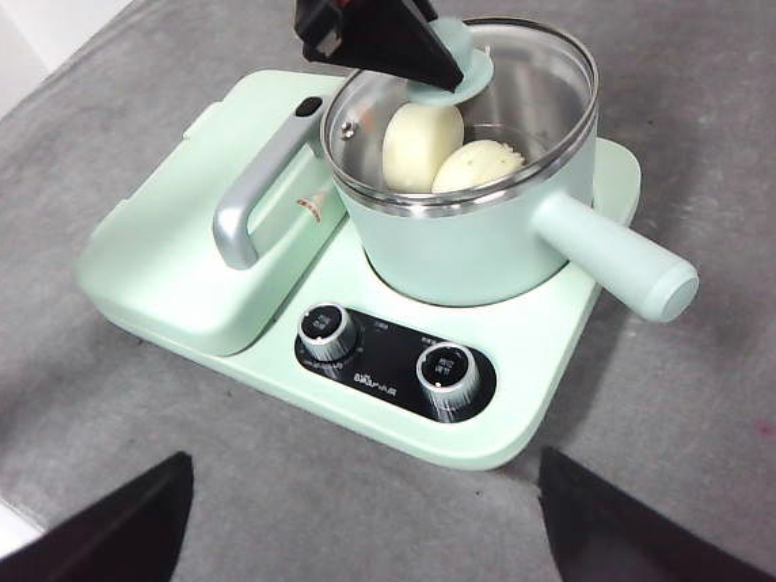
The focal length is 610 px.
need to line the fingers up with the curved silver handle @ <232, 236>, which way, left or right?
Pretty sure it's left.
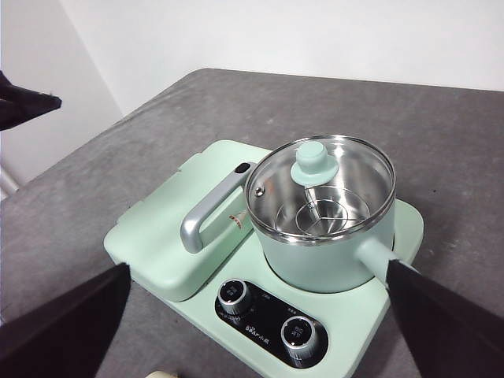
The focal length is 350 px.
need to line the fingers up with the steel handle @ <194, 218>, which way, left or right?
Pretty sure it's left.
